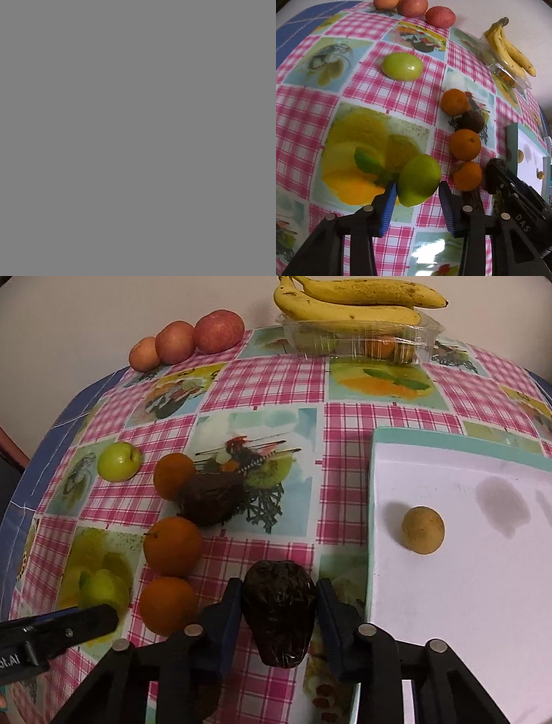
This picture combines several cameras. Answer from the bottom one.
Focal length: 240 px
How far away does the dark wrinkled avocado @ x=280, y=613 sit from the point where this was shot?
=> Maybe 3.9 inches.
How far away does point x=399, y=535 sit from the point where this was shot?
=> Maybe 5.1 inches.
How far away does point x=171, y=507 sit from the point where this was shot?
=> Maybe 7.0 inches.
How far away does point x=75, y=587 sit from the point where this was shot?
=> Maybe 6.2 inches.
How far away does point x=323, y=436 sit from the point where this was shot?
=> Maybe 7.1 inches.
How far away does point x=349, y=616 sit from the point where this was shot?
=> Maybe 3.3 inches.
